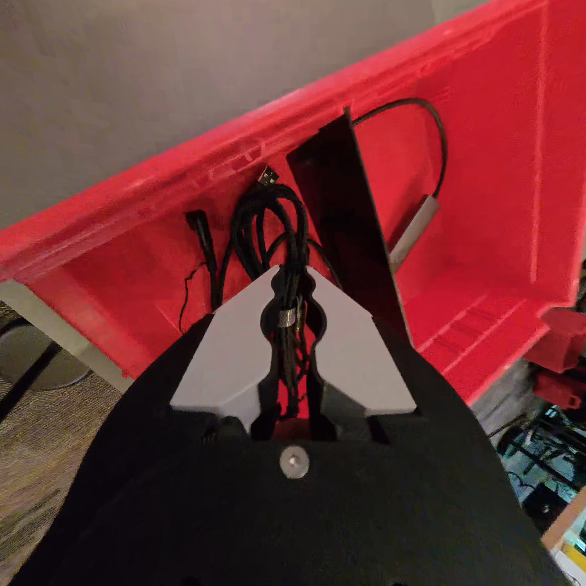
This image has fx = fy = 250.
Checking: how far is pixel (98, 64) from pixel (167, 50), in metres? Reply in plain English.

Straight-line distance, pixel (98, 64) to pixel (167, 50): 0.036 m.

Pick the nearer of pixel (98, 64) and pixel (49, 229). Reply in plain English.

Between pixel (49, 229) and pixel (98, 64), the nearer to the camera turns out to be pixel (49, 229).

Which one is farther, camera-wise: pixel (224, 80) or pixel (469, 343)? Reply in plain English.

Between pixel (224, 80) and pixel (469, 343), the one lying at greater depth is pixel (469, 343).

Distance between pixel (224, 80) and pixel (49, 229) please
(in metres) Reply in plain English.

distance from pixel (224, 80) to pixel (49, 229) is roughly 0.145 m

